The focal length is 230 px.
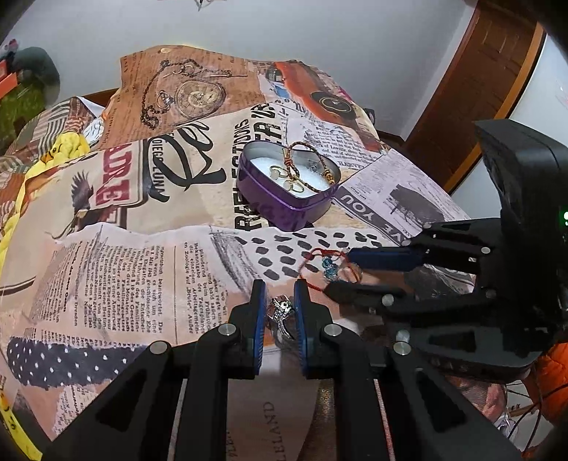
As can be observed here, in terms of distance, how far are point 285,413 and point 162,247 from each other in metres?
0.14

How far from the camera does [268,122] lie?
0.30 m

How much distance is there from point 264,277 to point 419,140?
2294 millimetres

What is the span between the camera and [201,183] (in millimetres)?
215

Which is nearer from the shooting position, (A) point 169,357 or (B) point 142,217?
(A) point 169,357

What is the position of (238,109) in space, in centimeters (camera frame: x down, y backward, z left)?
(-26.7, -44.1, 10.0)

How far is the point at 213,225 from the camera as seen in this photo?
0.18 metres

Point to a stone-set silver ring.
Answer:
[280, 308]

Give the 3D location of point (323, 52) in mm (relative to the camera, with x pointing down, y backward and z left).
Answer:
(-1203, -1155, -268)

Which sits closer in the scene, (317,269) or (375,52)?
(317,269)

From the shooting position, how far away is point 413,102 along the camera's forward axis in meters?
1.66

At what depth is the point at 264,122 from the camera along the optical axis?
0.979 ft

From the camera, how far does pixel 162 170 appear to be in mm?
217

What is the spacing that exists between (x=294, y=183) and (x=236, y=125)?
0.18 metres

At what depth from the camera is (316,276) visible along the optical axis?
0.519ft

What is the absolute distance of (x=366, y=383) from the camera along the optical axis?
0.05 metres

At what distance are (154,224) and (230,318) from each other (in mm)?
127
